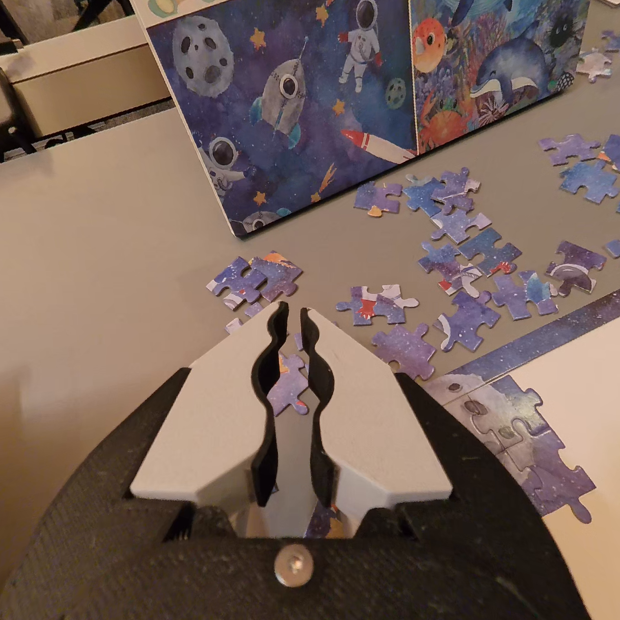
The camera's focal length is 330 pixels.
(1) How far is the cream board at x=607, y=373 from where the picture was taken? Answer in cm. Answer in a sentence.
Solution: The depth is 18.2cm.
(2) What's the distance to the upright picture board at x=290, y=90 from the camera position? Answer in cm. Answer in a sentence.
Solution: The depth is 20.8cm.
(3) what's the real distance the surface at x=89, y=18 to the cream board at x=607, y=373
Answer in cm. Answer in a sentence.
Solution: My estimate is 227.4cm.
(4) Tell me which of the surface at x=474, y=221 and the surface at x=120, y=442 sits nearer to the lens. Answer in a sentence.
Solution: That's the surface at x=120, y=442.
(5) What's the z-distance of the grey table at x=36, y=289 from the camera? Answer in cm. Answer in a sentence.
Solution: It's 22.1cm away.
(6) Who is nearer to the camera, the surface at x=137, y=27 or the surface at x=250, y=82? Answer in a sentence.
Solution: The surface at x=250, y=82 is nearer the lens.
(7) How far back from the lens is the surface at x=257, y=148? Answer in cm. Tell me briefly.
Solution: Roughly 21.3cm from the viewpoint.
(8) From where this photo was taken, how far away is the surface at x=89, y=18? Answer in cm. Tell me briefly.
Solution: 159.7cm.
